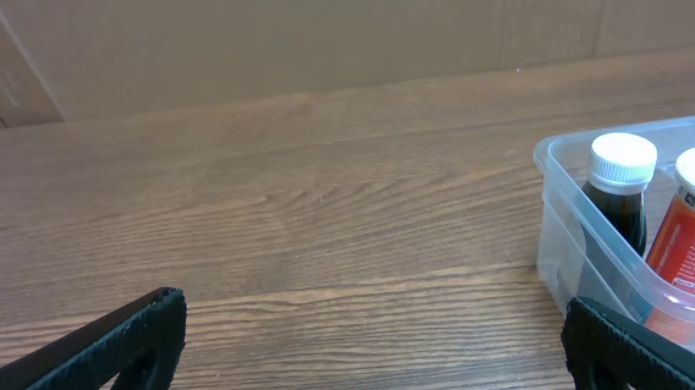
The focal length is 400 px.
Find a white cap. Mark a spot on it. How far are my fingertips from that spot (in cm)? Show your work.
Where the fingertips would meet: pixel (369, 311), depth ≈ 9.5 cm
White cap: pixel (623, 158), depth ≈ 19.4 cm
Ahead = object depth - fingertip depth = 19.4 - 9.5 = 9.9 cm
Right of the fingertips ≈ 12.3 cm
Down from the fingertips ≈ -4.0 cm
Straight-line distance = √(ahead² + right² + down²) = √(9.9² + 12.3² + (-4.0)²) = 16.3 cm
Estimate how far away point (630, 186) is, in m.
0.195
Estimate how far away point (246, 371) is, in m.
0.242
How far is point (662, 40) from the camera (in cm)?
59.7
